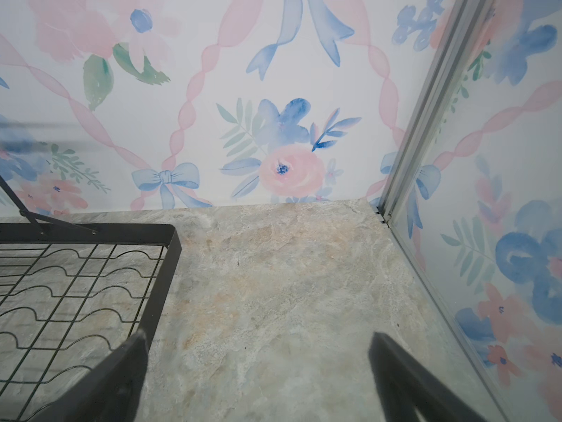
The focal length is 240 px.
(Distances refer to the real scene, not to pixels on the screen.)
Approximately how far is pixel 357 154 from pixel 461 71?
19.3cm

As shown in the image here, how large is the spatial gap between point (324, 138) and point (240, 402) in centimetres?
42.9

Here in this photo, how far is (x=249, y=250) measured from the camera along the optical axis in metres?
0.45

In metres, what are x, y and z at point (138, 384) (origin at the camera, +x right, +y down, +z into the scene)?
(-0.052, 0.059, 0.081)

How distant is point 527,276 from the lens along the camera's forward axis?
324mm

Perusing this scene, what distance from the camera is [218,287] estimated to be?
393 mm

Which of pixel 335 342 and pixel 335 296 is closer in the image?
pixel 335 342

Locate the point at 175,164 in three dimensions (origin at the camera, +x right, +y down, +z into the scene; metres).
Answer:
(-0.223, -0.092, 0.475)

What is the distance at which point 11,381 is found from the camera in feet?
0.88

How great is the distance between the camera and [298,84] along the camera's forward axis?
0.42 m

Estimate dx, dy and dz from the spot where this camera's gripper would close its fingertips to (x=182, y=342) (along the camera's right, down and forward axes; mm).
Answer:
(-132, 126, 233)

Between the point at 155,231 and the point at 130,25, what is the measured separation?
0.30m

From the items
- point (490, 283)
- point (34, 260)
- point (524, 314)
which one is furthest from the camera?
point (34, 260)

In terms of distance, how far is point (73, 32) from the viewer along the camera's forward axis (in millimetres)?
327

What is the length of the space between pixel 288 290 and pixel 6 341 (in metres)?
0.42

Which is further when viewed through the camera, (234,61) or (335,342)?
(234,61)

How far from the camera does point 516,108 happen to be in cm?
33.0

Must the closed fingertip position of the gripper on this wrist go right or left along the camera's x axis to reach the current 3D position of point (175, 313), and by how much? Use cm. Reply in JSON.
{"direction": "left", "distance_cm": 15.5}

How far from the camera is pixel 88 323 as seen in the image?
1.075 feet

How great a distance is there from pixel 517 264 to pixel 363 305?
0.20 metres

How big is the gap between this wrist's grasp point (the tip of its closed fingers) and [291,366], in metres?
0.27

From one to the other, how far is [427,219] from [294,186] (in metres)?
0.27

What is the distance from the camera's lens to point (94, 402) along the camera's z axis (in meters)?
0.06

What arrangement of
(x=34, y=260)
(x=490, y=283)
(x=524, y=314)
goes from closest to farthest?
(x=524, y=314) → (x=490, y=283) → (x=34, y=260)

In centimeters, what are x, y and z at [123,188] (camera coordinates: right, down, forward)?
(-34.7, -4.7, 48.9)

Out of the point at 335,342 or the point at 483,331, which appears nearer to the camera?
the point at 335,342

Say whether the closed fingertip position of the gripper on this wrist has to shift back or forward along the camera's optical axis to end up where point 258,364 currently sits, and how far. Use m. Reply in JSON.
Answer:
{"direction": "forward", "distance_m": 0.223}
